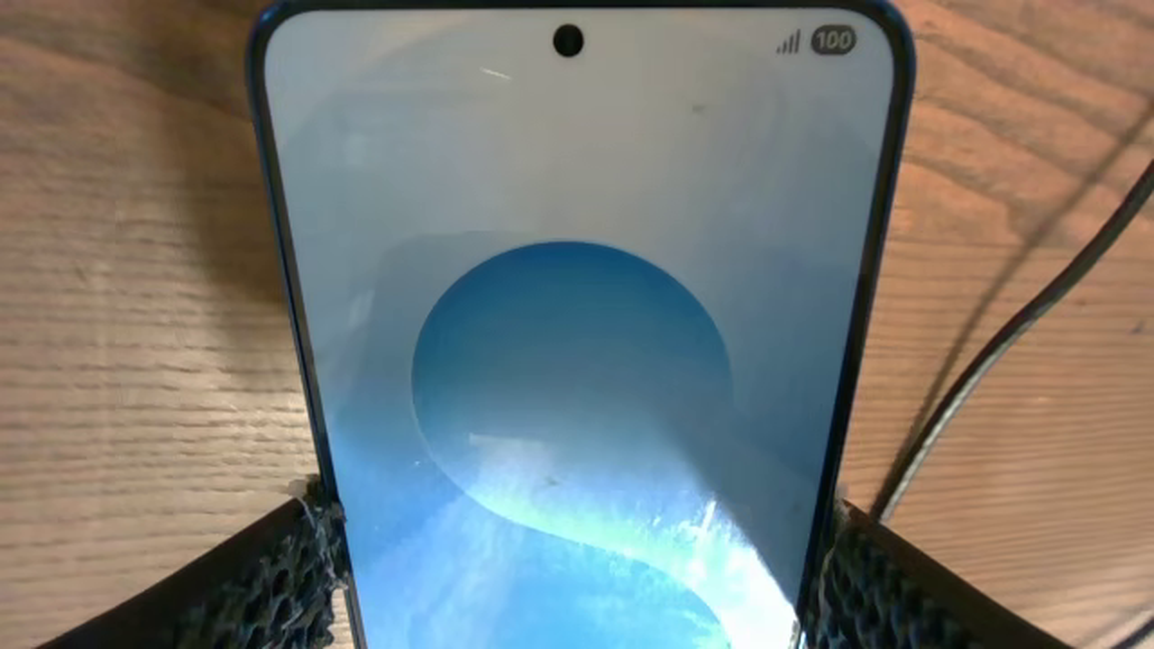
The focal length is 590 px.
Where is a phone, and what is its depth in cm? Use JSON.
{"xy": [579, 177], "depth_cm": 7.3}
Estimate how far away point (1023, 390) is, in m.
0.20
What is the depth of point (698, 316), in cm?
7.8
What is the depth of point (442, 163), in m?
0.07
